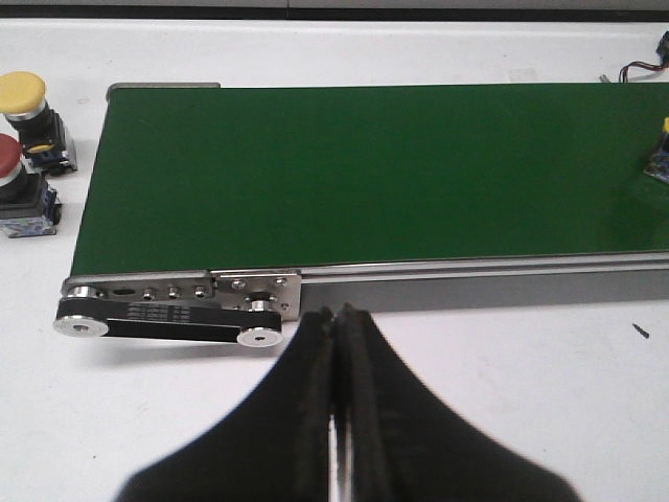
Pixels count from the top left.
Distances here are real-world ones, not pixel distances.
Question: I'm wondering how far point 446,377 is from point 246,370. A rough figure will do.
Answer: 132 millimetres

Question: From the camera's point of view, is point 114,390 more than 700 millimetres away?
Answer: No

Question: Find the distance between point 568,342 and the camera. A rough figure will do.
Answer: 358 millimetres

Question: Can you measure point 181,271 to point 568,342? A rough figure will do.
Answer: 263 millimetres

